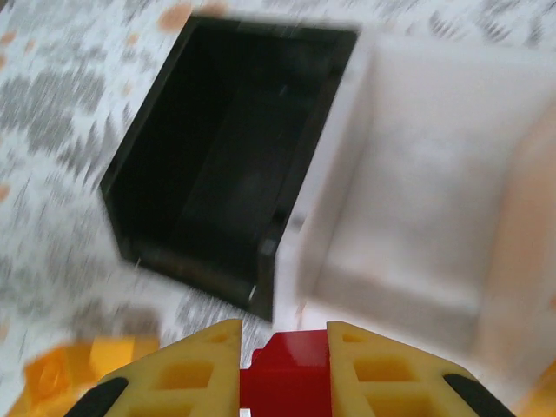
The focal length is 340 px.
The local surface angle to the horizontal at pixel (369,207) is 2°.
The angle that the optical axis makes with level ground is 67°.
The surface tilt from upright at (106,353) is 89°.
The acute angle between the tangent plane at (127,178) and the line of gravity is 3°.
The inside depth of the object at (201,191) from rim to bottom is 0.08 m.
